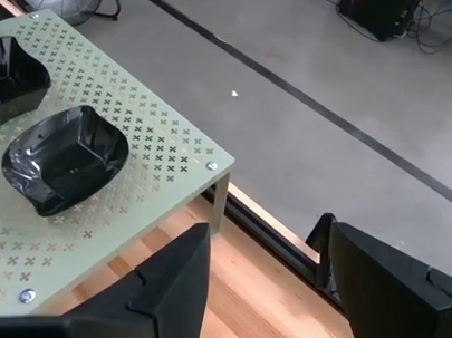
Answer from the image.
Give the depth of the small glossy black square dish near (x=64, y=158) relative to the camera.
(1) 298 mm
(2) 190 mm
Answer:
(1) 298 mm
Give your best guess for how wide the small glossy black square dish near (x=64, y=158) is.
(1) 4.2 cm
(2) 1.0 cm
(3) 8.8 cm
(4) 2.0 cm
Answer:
(3) 8.8 cm
